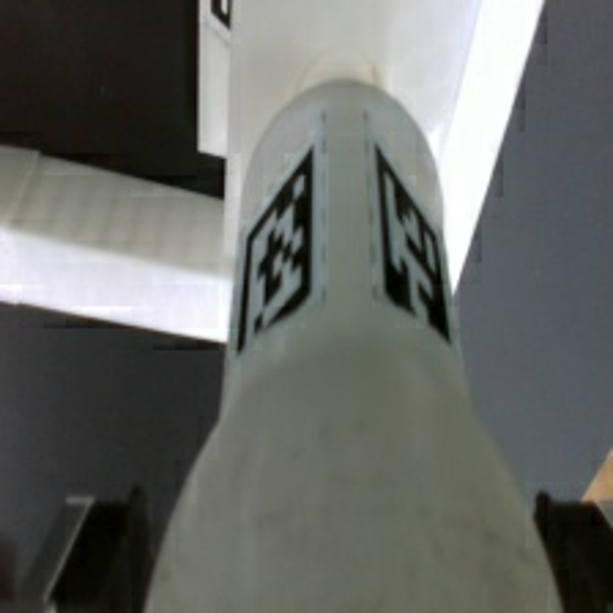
proximity winner the point at (105, 39) vs the point at (581, 535):
The point at (581, 535).
the point at (146, 143) depth (from camera):
179 millimeters.
the point at (587, 233) camera range:
204 millimeters.
depth to the point at (154, 280):
168 millimeters.
the point at (47, 146) range from camera:
178 millimeters.
